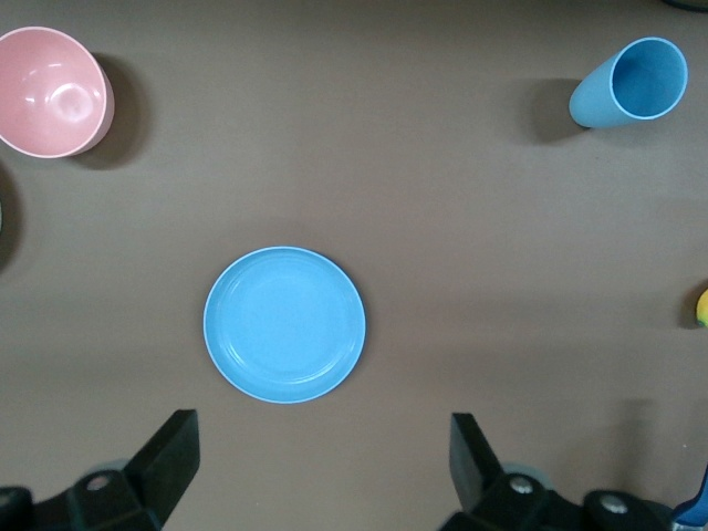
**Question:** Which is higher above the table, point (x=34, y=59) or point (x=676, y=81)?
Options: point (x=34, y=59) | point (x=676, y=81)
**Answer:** point (x=676, y=81)

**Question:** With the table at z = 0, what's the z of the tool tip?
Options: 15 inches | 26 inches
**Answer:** 15 inches

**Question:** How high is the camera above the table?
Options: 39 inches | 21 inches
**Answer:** 21 inches

